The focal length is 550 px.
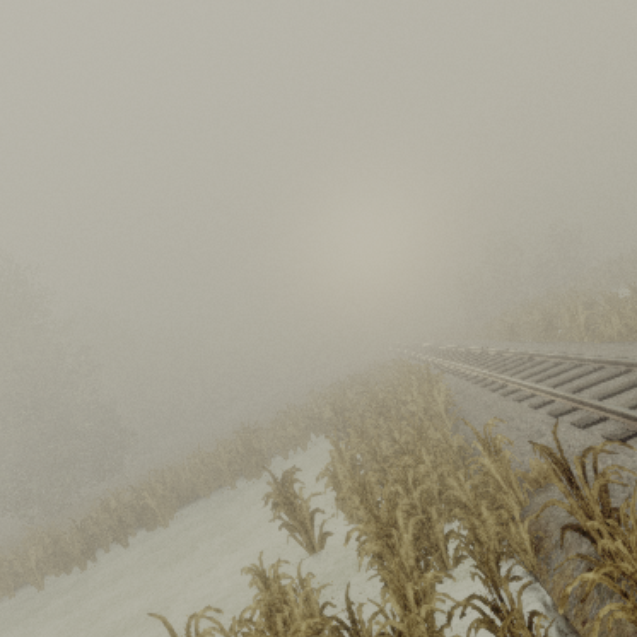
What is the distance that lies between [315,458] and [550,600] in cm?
1558

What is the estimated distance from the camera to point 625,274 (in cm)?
3328

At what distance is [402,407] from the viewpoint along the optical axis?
54.7ft

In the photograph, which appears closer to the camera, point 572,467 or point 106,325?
point 572,467

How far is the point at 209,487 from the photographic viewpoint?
21376 mm

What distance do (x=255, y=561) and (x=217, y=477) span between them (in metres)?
10.8

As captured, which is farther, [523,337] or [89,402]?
[89,402]

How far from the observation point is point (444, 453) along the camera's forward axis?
10.5 metres

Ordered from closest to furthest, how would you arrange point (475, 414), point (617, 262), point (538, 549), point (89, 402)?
point (538, 549)
point (475, 414)
point (617, 262)
point (89, 402)

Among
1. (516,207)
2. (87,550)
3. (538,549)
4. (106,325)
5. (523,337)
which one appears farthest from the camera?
(516,207)

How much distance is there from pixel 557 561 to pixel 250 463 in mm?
16036

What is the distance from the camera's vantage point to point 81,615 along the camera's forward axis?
12919 mm

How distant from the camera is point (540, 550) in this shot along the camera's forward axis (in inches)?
254

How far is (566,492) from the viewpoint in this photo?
4.90 metres

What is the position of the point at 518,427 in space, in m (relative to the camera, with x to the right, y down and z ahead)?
(3.97, 2.25, 10.84)

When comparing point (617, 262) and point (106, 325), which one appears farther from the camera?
point (106, 325)

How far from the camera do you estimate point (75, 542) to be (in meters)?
17.4
